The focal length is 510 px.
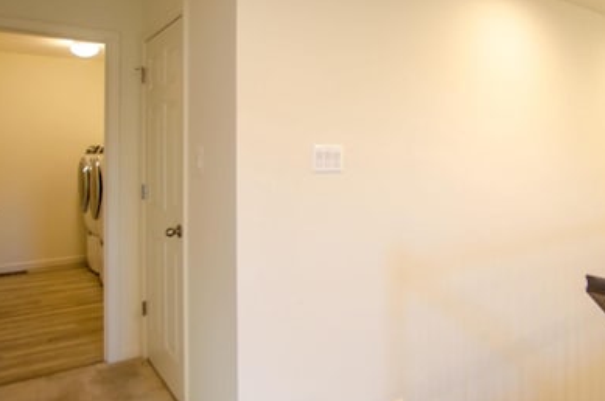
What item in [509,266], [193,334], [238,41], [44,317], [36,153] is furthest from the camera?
[36,153]

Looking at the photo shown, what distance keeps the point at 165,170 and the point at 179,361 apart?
1038 millimetres

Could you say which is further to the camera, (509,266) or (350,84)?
(509,266)

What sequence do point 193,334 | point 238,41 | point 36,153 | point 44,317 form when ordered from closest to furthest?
1. point 238,41
2. point 193,334
3. point 44,317
4. point 36,153

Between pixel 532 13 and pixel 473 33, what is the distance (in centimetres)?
67

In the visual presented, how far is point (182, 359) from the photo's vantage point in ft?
8.74

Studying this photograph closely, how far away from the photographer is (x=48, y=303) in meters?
4.91

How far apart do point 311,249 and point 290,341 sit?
1.31ft

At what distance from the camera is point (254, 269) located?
2.07 meters

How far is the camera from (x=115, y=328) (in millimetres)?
3377

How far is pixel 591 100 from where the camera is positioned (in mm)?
3640

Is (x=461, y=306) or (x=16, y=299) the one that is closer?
(x=461, y=306)

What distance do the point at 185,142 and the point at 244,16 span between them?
0.74 metres

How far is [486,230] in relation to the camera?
2911mm

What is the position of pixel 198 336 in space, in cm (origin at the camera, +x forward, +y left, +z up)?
(245, 48, -64)

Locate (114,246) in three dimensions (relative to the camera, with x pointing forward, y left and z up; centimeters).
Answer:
(337, 116, -29)

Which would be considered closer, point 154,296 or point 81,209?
point 154,296

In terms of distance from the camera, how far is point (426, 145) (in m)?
2.63

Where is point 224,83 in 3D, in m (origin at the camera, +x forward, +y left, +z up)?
(2.16, 0.31, 0.48)

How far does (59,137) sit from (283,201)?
522cm

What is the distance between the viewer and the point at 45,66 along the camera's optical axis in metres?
6.38

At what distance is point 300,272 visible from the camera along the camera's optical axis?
2.19 m

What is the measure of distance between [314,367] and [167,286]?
3.64 ft
